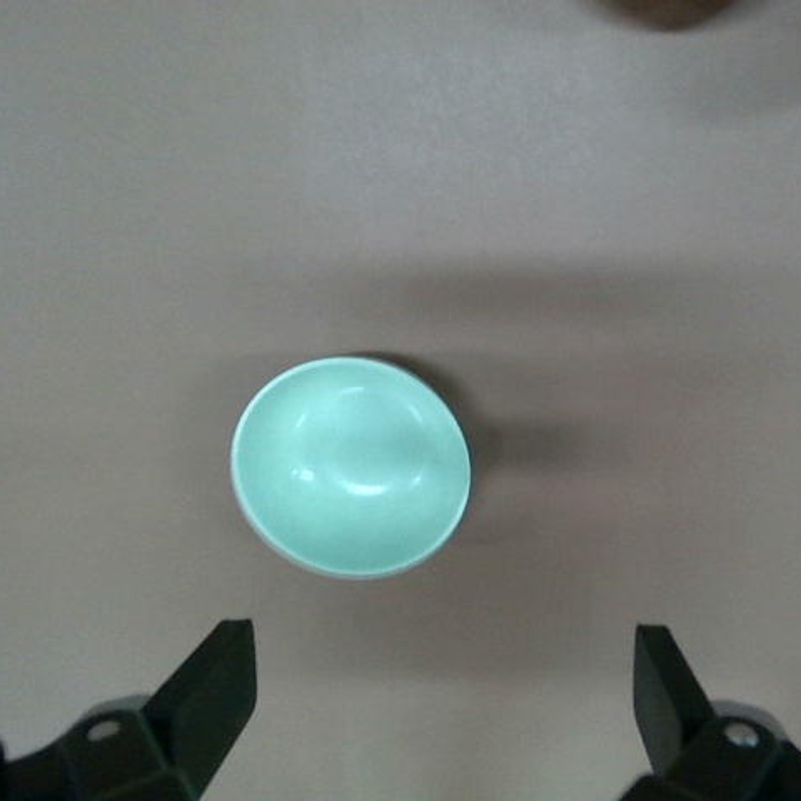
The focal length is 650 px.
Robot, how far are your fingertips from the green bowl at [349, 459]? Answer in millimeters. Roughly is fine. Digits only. 263
